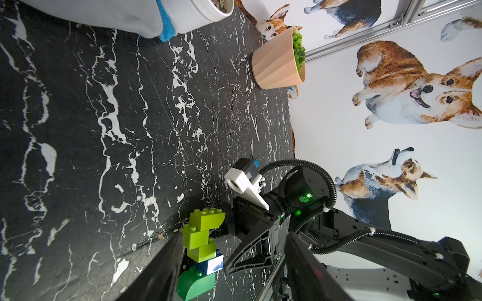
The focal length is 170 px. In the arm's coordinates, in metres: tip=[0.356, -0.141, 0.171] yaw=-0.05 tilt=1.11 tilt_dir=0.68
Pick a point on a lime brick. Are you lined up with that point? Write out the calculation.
Lime brick: at (208, 218)
Going straight down, the gripper lands at: (113, 212)
Offset right in the picture ≈ 0.107 m
Offset up in the picture ≈ -0.020 m
Picture right, in the arm's axes = (cos(yaw), sin(yaw)) = (cos(-0.05), sin(-0.05)) = (0.999, -0.050)
Picture up, in the arm's axes = (-sin(yaw), cos(yaw)) = (0.050, 0.999)
Move = offset right × picture right + offset up × picture up = 0.107 × (0.999, -0.050) + (-0.020) × (0.050, 0.999) = (0.106, -0.025) m
New position = tip + move = (0.356, -0.141) + (0.106, -0.025) = (0.462, -0.166) m
Length of the move = √(0.106² + (-0.025)²) = 0.109 m
Lined up (within 0.02 m)? 0.109 ≥ 0.02, so no
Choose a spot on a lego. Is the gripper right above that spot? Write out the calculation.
Lego: at (203, 253)
Going straight down, the gripper lands at: (113, 212)
Offset right in the picture ≈ 0.105 m
Offset up in the picture ≈ -0.065 m
Picture right, in the arm's axes = (cos(yaw), sin(yaw)) = (cos(-0.05), sin(-0.05)) = (0.999, -0.050)
Picture up, in the arm's axes = (-sin(yaw), cos(yaw)) = (0.050, 0.999)
Move = offset right × picture right + offset up × picture up = 0.105 × (0.999, -0.050) + (-0.065) × (0.050, 0.999) = (0.102, -0.070) m
New position = tip + move = (0.356, -0.141) + (0.102, -0.070) = (0.458, -0.211) m
Length of the move = √(0.102² + (-0.070)²) = 0.124 m
Lined up (within 0.02 m)? 0.124 ≥ 0.02, so no
